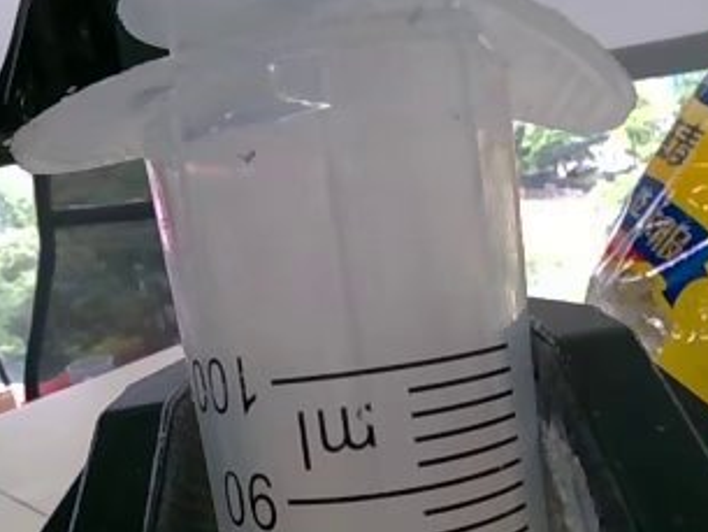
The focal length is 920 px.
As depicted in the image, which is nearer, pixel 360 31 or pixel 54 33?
pixel 360 31

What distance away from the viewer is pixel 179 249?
0.278 ft

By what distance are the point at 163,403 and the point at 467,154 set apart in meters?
0.036

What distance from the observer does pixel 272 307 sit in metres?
0.078

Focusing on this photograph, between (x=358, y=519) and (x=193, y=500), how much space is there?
0.015 meters

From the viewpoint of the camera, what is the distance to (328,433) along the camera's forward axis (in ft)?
0.256

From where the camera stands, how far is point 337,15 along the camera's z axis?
0.254 ft

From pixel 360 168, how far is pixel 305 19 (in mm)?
13

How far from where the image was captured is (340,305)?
7.8 centimetres

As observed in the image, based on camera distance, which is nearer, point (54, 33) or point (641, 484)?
point (641, 484)

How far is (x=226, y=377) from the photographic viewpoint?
8.1 cm

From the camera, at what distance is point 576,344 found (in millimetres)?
83

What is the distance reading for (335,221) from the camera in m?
0.077

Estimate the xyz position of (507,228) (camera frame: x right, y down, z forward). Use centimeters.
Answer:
(1.4, -0.3, 8.6)

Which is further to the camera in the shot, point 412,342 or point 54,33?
point 54,33

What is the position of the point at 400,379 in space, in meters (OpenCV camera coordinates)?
(0.004, 0.010, 0.078)

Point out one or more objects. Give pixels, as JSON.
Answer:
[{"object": "clear syringe", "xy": [360, 419]}]

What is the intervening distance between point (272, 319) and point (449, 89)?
0.025m
